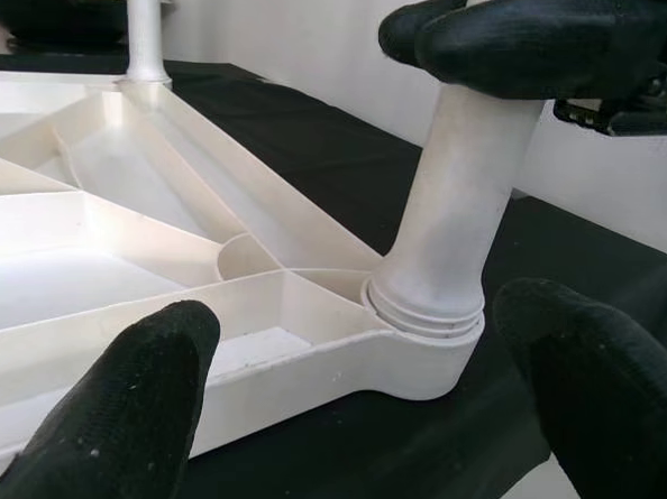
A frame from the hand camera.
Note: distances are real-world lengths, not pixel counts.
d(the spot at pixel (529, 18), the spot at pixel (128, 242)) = 205 millimeters
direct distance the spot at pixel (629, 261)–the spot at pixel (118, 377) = 422 millimeters
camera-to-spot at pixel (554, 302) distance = 84 millimeters
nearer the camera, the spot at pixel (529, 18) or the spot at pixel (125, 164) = The spot at pixel (529, 18)
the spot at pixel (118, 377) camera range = 66 millimeters
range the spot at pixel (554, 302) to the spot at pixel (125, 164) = 370 millimeters
